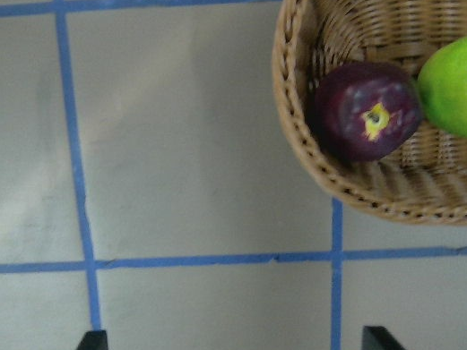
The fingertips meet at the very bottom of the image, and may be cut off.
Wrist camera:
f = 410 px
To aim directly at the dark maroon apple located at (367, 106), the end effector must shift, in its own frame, up.
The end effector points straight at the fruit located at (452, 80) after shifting 16.9 cm right and 12.3 cm up.
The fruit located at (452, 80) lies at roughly 29.9 cm from the camera.
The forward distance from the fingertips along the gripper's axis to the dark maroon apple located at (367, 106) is 13.9 cm.
